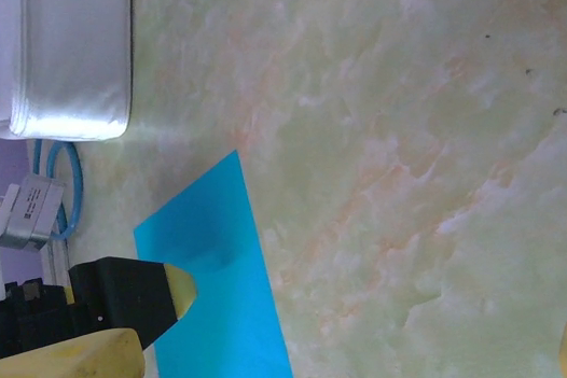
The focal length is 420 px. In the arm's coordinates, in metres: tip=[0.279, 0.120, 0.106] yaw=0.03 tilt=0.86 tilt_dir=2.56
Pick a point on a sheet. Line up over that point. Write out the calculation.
Sheet: at (220, 331)
Where the gripper would land: (519, 274)
Offset right in the picture ≈ -0.217 m
Offset up in the picture ≈ -0.068 m
Picture right, in the arm's axes = (cos(yaw), sin(yaw)) = (cos(0.03), sin(0.03)) = (1.000, 0.030)
Picture up, in the arm's axes = (-sin(yaw), cos(yaw)) = (-0.030, 1.000)
Move = offset right × picture right + offset up × picture up = -0.217 × (1.000, 0.030) + (-0.068) × (-0.030, 1.000) = (-0.215, -0.075) m
Target = tip + move = (0.279, 0.120) + (-0.215, -0.075) = (0.064, 0.045) m
Length of the move = √((-0.215)² + (-0.075)²) = 0.228 m
Lined up already (within 0.02 m)? 0.228 ≥ 0.02, so no
